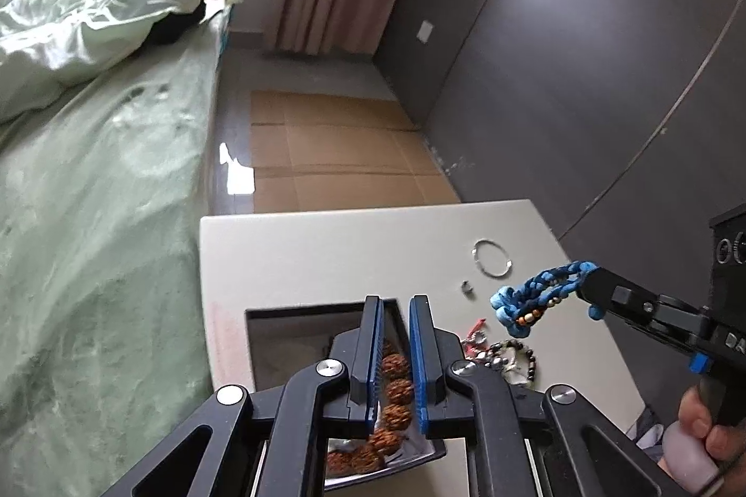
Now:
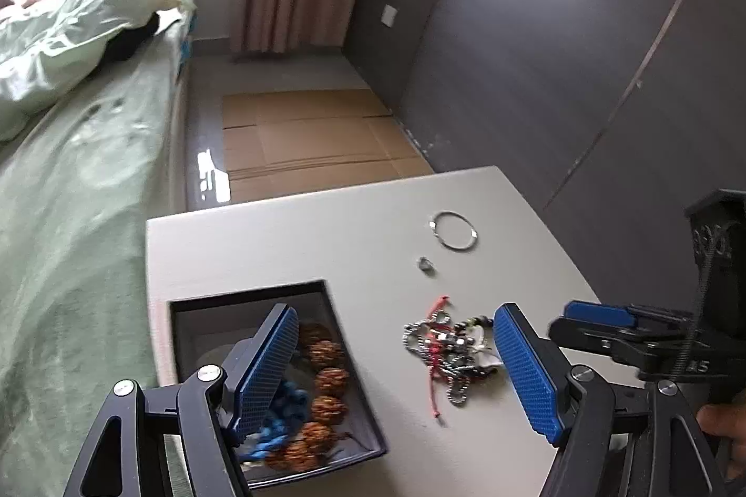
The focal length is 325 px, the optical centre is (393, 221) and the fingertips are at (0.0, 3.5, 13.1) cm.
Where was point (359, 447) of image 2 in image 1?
[416, 452]
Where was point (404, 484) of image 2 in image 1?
[443, 490]
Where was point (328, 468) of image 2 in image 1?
[390, 470]
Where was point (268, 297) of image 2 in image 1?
[326, 312]
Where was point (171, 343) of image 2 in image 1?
[247, 349]
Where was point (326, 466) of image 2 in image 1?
[387, 468]
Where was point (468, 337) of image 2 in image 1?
[502, 357]
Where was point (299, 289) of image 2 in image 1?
[353, 308]
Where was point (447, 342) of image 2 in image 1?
[485, 360]
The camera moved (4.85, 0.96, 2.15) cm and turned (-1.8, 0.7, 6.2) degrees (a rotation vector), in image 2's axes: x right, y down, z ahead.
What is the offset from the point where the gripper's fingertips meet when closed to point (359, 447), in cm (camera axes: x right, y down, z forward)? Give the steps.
Match in image 1: (416, 452)
Lens distortion: too large to triangulate
Depth: about 15.8 cm
Right of the camera: about -2.0 cm
Down from the camera: about 13.5 cm
Offset = (right, down, depth) - fingertips = (-2.0, 13.5, 15.8) - (0.0, 3.5, 13.1) = (-2.0, 10.0, 2.7) cm
Would the fingertips close on that exact spot? no
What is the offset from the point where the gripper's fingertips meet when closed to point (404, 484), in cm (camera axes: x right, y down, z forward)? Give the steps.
Match in image 1: (443, 490)
Lens distortion: too large to triangulate
Depth: about 17.1 cm
Right of the camera: about 0.7 cm
Down from the camera: about 18.4 cm
Offset = (right, down, depth) - fingertips = (0.7, 18.4, 17.1) - (0.0, 3.5, 13.1) = (0.7, 14.9, 4.0) cm
Would the fingertips close on that exact spot? no
